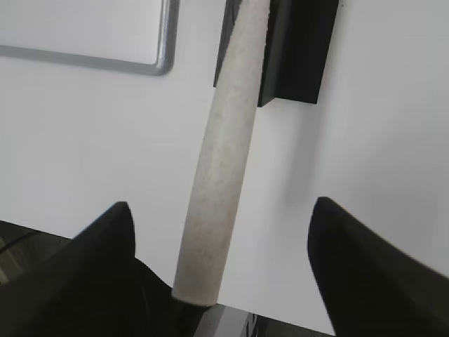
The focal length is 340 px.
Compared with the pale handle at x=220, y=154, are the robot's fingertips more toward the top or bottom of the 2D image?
bottom
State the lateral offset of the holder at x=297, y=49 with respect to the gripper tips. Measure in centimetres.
right: 5.5
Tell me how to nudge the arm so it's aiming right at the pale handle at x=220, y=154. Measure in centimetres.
left: 0.0, then up: 2.2
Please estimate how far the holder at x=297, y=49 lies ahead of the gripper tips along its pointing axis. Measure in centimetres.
14.8
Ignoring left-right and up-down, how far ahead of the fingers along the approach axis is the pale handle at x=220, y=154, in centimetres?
1.4
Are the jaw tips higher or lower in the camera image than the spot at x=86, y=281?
higher
